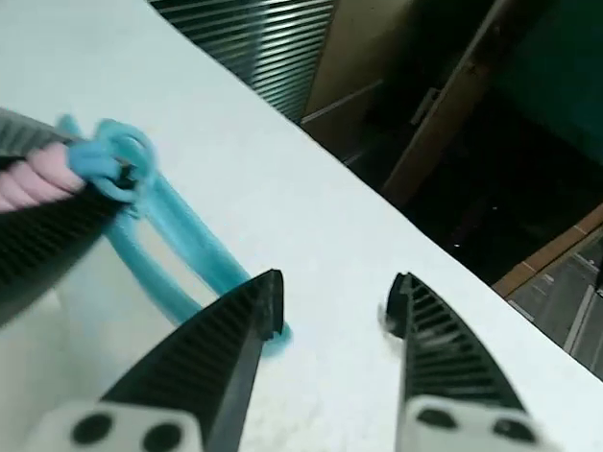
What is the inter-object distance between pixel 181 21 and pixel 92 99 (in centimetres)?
46.2

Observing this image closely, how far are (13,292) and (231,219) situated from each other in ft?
1.105

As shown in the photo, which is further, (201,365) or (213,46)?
(213,46)

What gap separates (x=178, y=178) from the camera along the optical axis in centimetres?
45.6

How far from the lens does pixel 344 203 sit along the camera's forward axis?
50.5 cm

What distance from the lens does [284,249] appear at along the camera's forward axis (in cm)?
43.7

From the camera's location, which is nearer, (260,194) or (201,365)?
(201,365)

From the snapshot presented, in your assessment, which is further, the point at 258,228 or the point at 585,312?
the point at 585,312

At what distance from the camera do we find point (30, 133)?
0.455 feet

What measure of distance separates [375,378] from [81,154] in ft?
1.041

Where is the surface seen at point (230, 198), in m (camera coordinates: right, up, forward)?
(-0.075, 0.030, 0.460)

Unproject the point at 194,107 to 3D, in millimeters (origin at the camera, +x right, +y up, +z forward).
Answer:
(-132, 147, 538)

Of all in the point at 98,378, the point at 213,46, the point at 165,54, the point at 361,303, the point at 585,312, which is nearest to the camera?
the point at 98,378

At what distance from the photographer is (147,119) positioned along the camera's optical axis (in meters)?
0.499

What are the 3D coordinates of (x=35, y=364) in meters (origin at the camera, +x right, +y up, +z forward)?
(-0.187, -0.097, 0.308)

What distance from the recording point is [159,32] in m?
0.620

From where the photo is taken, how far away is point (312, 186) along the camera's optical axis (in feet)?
1.666

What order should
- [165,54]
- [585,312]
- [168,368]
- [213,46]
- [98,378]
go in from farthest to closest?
[585,312] → [213,46] → [165,54] → [98,378] → [168,368]

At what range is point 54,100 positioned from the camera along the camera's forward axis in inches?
18.72

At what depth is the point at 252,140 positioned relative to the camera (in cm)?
52.9

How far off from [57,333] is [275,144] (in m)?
0.316

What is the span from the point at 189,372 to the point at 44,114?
0.465 m

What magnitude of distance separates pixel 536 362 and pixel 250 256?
31.1 centimetres
